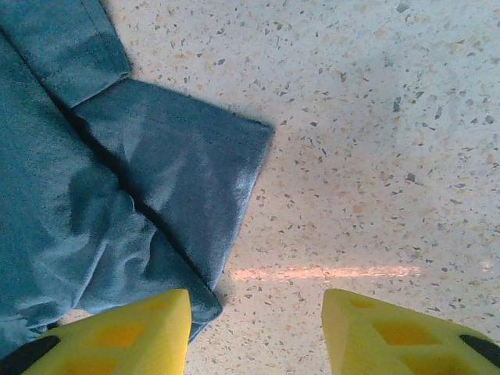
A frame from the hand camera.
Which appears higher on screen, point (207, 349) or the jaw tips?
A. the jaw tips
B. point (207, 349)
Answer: A.
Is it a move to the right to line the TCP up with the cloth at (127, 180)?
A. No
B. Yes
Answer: A.
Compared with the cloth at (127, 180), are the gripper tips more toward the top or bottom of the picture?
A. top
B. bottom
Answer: B.
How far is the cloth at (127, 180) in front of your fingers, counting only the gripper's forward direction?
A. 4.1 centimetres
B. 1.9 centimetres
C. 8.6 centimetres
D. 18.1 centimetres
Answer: C.
